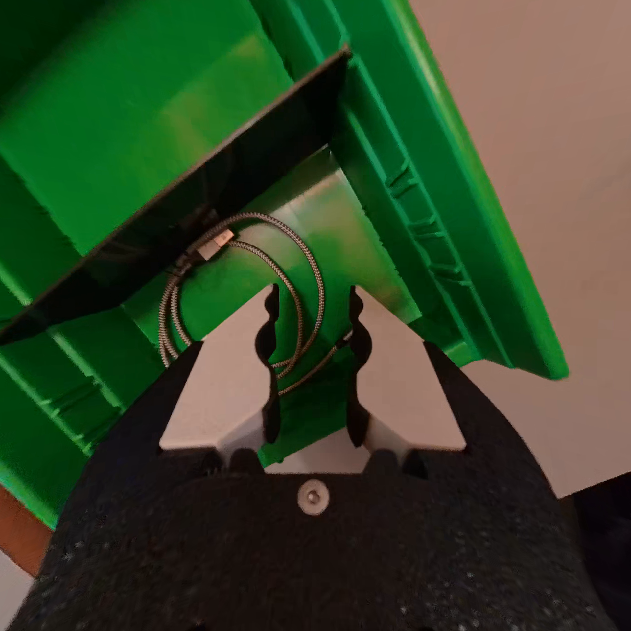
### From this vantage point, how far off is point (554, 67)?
0.155 meters.

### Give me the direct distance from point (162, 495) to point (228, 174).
0.122 meters.

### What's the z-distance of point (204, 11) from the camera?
0.152 meters.

